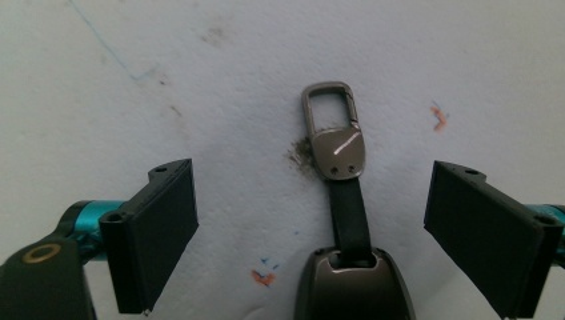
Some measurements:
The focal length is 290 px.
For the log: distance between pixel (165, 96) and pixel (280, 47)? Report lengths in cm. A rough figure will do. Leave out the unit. 5
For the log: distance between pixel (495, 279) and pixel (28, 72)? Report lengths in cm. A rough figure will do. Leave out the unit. 18
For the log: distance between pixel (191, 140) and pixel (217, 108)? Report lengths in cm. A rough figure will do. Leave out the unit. 2
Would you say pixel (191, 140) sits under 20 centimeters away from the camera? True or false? true
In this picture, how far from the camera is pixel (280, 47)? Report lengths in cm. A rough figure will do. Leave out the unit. 13
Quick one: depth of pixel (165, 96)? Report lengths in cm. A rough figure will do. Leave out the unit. 12
